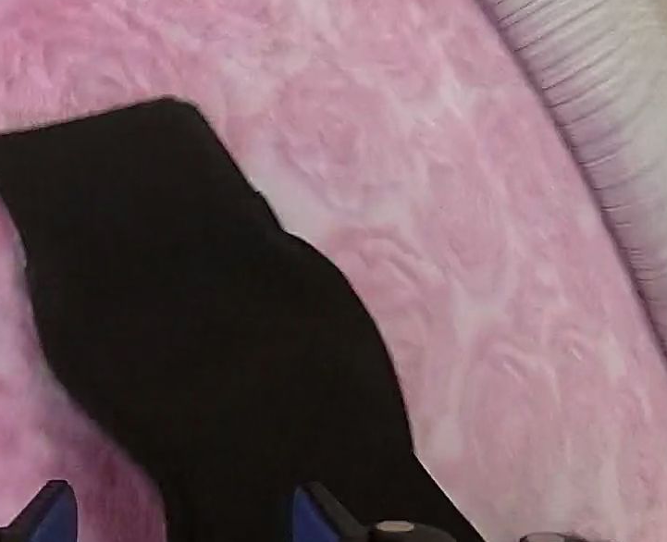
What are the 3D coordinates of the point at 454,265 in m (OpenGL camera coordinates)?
(0.073, 0.004, -0.414)

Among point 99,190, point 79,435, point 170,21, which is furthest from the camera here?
point 170,21

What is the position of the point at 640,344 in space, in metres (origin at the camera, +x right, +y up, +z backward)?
(0.328, -0.070, -0.684)

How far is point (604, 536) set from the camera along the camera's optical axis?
48.0 centimetres

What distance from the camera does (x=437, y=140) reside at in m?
0.463

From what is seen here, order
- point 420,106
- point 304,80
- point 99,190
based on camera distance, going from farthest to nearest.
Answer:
point 420,106 > point 304,80 > point 99,190

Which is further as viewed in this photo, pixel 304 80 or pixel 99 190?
pixel 304 80

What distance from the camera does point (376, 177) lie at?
1.264 ft

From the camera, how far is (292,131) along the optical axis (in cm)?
34.1

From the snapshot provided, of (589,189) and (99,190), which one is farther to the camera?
(589,189)

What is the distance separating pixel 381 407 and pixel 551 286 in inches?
11.51

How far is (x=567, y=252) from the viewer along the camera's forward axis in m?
0.585

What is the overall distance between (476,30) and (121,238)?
498mm

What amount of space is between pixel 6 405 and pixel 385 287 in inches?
8.46

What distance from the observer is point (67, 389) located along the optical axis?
19.2 cm

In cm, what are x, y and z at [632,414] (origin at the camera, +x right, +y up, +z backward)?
(28.3, -12.5, -59.7)

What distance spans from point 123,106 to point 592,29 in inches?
23.51

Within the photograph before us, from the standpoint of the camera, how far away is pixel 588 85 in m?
0.688

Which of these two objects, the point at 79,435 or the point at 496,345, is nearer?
the point at 79,435

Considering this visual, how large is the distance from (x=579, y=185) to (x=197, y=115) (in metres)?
0.504

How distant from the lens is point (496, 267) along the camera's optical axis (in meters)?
0.460

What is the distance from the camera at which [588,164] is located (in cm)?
71.7

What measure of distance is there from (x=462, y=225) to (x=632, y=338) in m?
0.326
